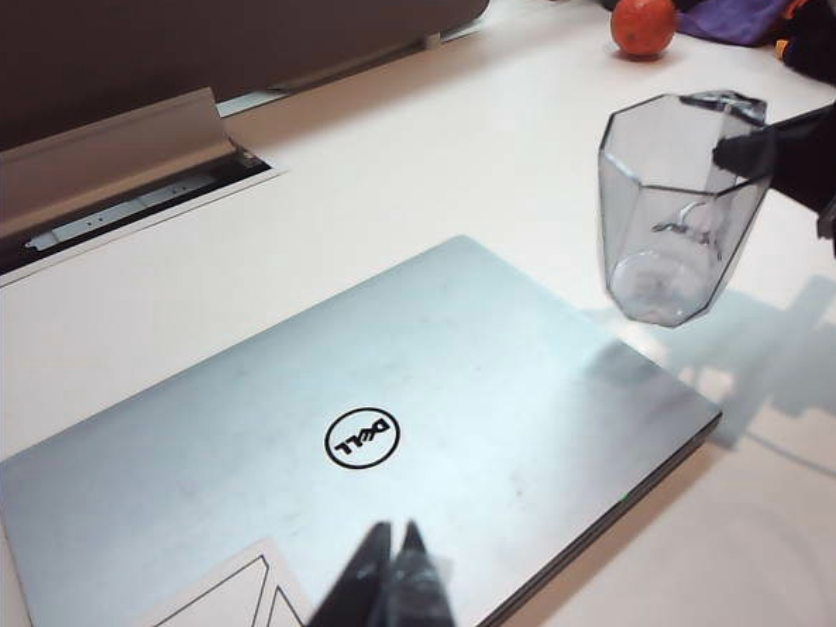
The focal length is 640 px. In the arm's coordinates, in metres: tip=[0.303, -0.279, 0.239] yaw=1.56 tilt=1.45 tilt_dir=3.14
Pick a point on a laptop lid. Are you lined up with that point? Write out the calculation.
Laptop lid: pixel (420, 402)
Spot straight below the gripper: below the picture
Offset right in the picture ≈ -0.027 m
Offset up in the picture ≈ 0.199 m
Picture right, in the arm's axes = (cos(yaw), sin(yaw)) = (cos(1.56), sin(1.56)) = (0.011, 1.000)
Picture up, in the arm's axes = (-sin(yaw), cos(yaw)) = (-1.000, 0.011)
Move = offset right × picture right + offset up × picture up = -0.027 × (0.011, 1.000) + 0.199 × (-1.000, 0.011) = (-0.199, -0.025) m
New position = tip + move = (0.303, -0.279) + (-0.199, -0.025) = (0.104, -0.304) m
Length of the move = √((-0.199)² + (-0.025)²) = 0.201 m
Lined up (within 0.02 m)? 0.201 ≥ 0.02, so no
